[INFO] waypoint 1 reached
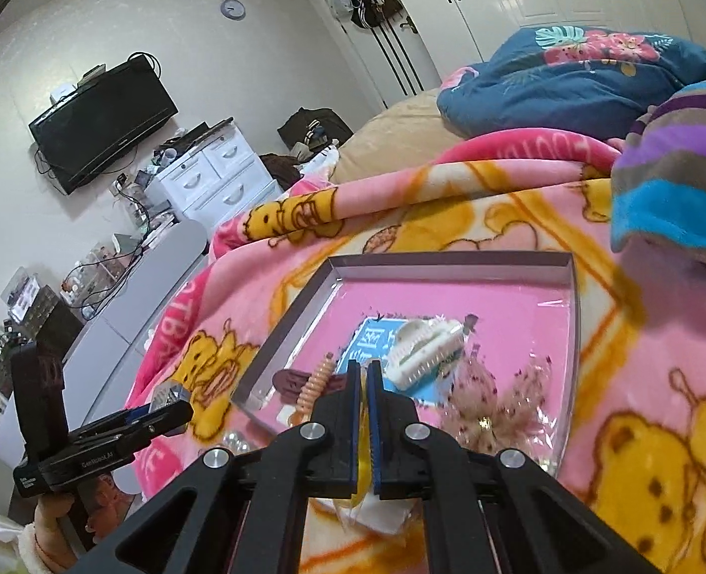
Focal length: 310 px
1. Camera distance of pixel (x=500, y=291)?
Approx. 11.4 inches
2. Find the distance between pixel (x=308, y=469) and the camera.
Approx. 2.7 inches
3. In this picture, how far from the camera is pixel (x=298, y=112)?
Approx. 82.0 inches
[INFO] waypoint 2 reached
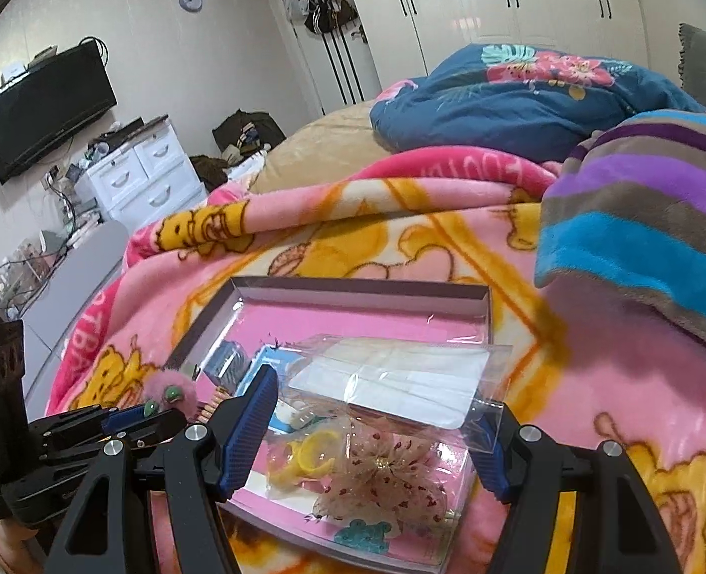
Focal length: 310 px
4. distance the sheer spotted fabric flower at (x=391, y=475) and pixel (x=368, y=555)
Approx. 2.4 inches
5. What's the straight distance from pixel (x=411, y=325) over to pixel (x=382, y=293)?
Approx. 1.7 inches
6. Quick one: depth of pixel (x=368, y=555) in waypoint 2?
Approx. 5.6 inches
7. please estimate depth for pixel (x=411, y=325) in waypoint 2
Approx. 11.3 inches
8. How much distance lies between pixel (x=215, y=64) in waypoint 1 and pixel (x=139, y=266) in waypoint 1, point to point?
Approx. 62.2 inches
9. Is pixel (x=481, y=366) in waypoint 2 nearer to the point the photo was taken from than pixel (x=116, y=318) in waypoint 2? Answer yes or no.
Yes
